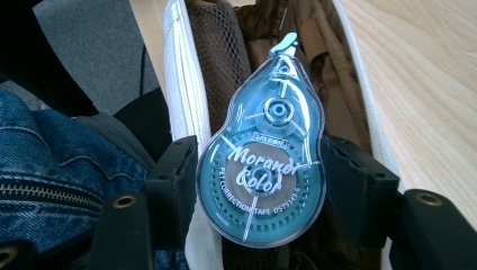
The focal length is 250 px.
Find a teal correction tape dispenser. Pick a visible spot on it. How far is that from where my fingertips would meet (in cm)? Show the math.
Where the fingertips would meet: at (257, 149), depth: about 11.2 cm
Teal correction tape dispenser: at (262, 161), depth: about 8.9 cm
Ahead = object depth - fingertip depth = 8.9 - 11.2 = -2.3 cm
Right of the fingertips: about 0.0 cm
Down from the fingertips: about 0.3 cm
Straight-line distance = sqrt(ahead^2 + right^2 + down^2) = sqrt((-2.3)^2 + 0.0^2 + 0.3^2) = 2.3 cm
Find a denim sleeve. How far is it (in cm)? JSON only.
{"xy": [51, 180], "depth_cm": 14.8}
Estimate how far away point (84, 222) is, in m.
0.154
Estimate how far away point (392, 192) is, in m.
0.067
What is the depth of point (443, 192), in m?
0.188
